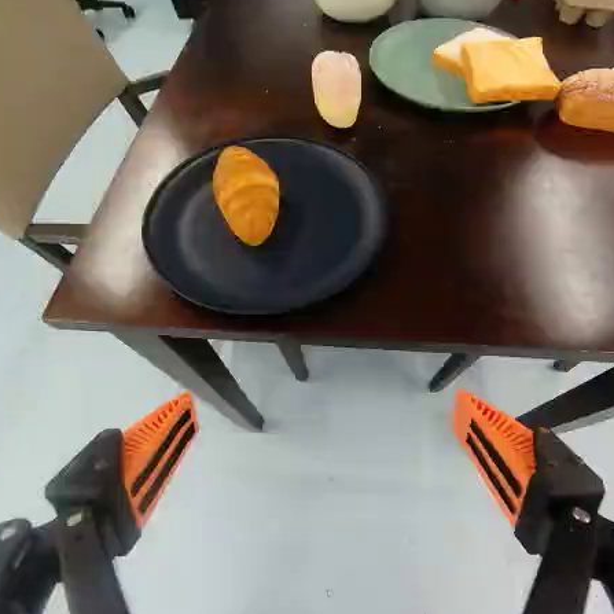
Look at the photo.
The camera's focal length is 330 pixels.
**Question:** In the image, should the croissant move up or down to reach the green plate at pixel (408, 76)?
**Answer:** Up

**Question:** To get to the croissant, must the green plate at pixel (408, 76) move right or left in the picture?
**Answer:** Left

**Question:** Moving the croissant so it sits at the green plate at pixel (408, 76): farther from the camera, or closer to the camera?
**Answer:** Farther

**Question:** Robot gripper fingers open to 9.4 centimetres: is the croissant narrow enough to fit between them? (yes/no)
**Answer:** Yes

